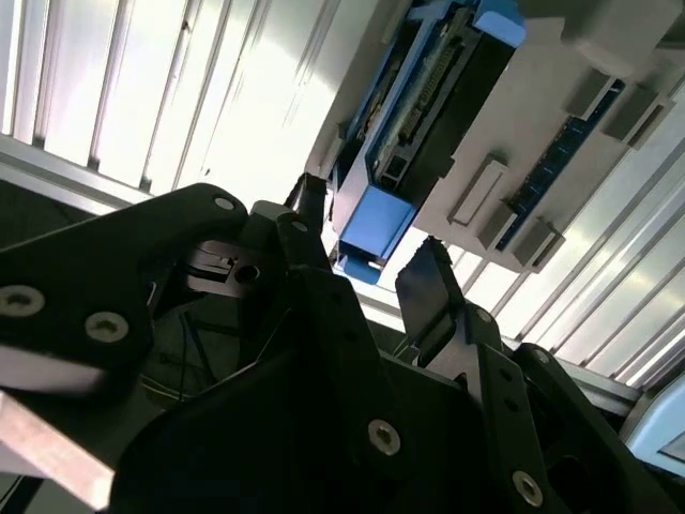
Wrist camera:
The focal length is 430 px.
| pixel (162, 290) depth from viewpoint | 9.0 centimeters |
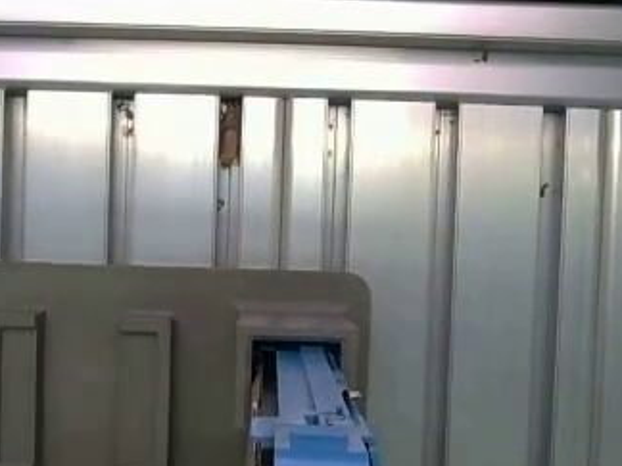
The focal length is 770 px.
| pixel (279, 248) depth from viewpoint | 28.4 centimeters |
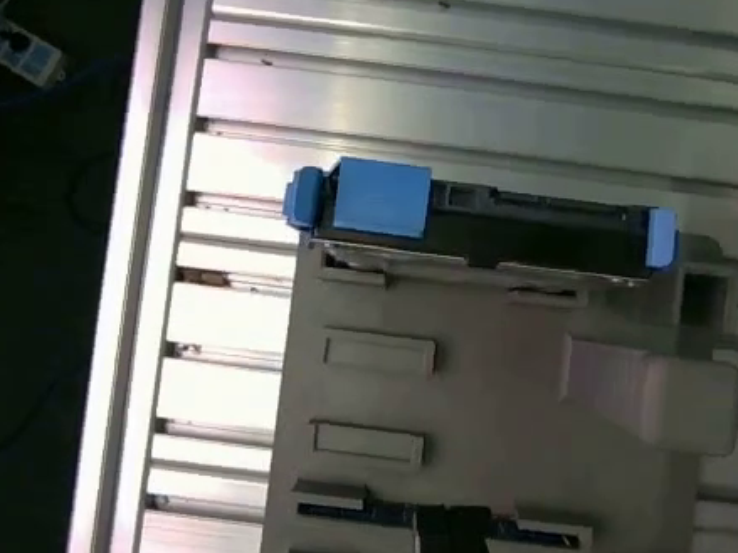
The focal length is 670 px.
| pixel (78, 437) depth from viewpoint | 119.7 centimeters |
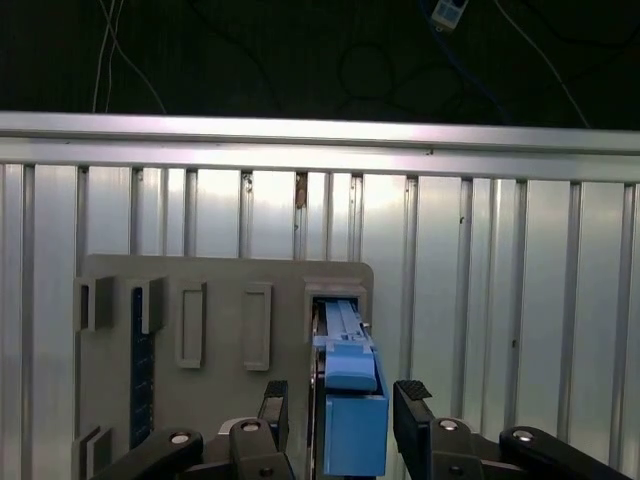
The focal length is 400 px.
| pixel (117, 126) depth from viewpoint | 28.5 centimeters |
